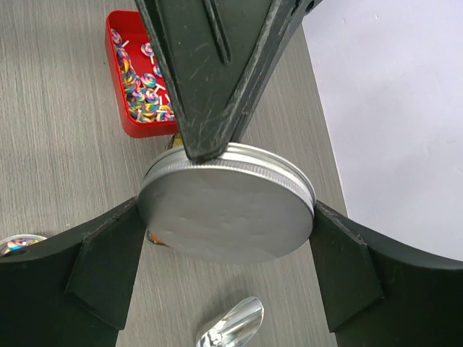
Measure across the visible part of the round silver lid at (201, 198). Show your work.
True size ≈ 7.6 cm
Opposite edges: (140, 191), (314, 213)
Apparent size = √((314 - 140)² + (213 - 191)²) = 175 px
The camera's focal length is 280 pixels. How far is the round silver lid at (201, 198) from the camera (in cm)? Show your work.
Depth = focal length × true size / apparent size = 280 × 7.6 / 175 = 12.2 cm
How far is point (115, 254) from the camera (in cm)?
10.9
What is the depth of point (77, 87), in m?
0.426
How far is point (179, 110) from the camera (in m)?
0.103
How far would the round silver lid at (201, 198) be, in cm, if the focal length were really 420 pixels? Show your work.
Depth = focal length × true size / apparent size = 420 × 7.6 / 175 = 18.2 cm
